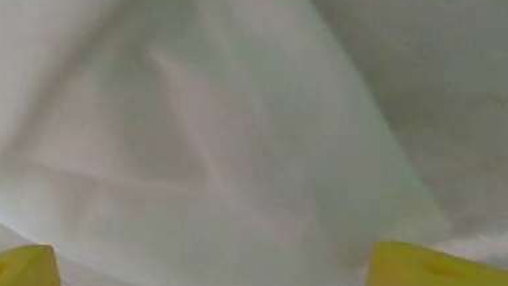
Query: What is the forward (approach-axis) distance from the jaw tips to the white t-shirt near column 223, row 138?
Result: 0.04 metres.
